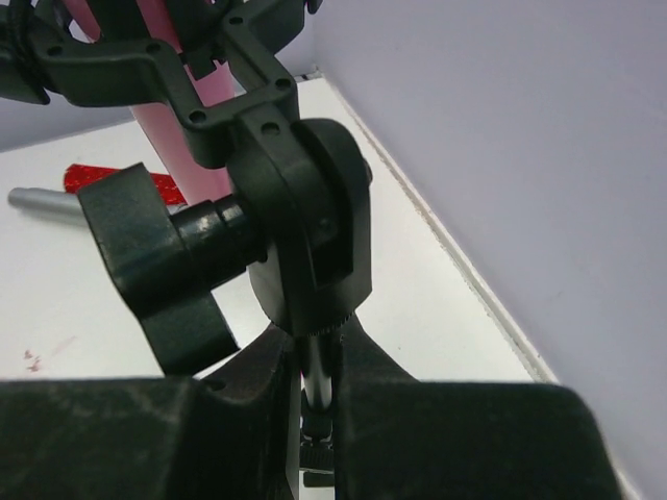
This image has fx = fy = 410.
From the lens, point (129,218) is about 8.0cm away.
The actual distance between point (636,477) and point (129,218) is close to 43.0cm.
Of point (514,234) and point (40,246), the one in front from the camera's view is point (514,234).
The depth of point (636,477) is 33.4cm.
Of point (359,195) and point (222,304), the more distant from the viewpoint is point (222,304).
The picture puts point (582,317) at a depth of 33.3cm.
